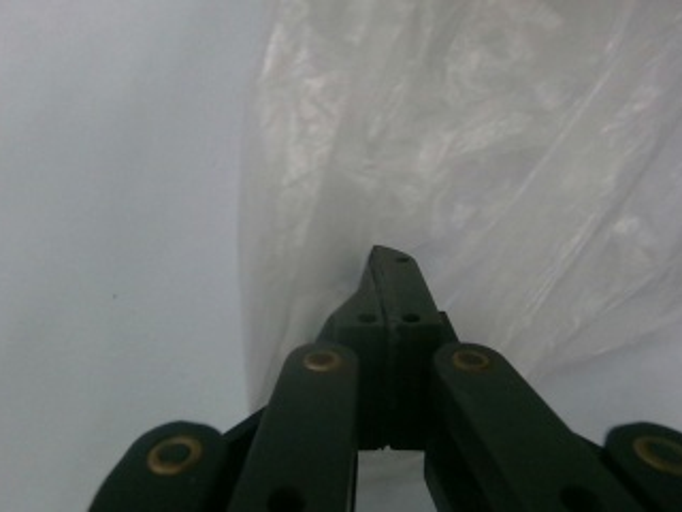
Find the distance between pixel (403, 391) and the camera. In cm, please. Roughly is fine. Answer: 8 cm.
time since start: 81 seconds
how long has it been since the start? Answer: 81 seconds
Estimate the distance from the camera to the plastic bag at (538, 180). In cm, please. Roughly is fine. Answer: 12 cm.
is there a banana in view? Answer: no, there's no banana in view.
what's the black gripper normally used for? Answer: grabbing and holding things
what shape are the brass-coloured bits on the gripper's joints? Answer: round, like rings
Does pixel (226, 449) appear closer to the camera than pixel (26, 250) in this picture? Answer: Yes.
